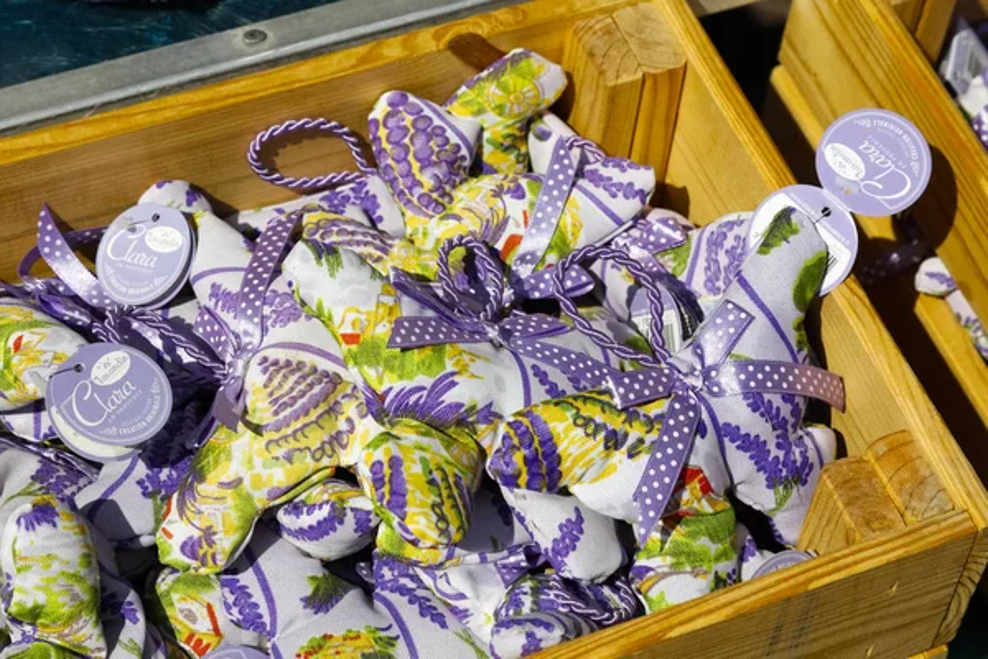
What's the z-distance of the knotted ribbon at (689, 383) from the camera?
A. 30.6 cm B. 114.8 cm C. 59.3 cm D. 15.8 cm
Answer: C. 59.3 cm
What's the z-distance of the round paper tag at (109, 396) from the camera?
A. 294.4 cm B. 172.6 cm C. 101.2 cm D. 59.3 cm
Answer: D. 59.3 cm
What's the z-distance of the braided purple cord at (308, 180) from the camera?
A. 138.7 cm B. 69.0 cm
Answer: B. 69.0 cm
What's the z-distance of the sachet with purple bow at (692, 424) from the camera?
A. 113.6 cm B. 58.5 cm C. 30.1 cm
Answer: B. 58.5 cm
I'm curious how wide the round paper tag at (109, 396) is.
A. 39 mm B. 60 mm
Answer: A. 39 mm
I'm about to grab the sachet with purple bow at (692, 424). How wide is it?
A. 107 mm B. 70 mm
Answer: A. 107 mm
